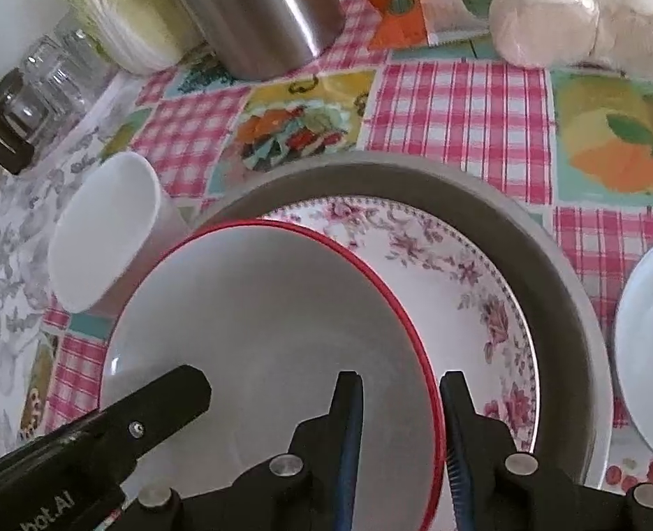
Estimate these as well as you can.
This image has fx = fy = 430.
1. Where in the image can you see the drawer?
not in frame
2. Please report the distance between the lens and the spot at pixel 197,244. A rough figure will do.
5 in
3. Give the pixel coordinates of the floral plate.
466,284
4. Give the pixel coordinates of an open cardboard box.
no open cardboard box in view
5. I want the one farther from the camera, the spot at pixel 487,321 or the spot at pixel 232,61.
the spot at pixel 232,61
6. Check whether the camera can see a red-rimmed bowl.
yes
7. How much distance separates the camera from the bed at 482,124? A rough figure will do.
not visible
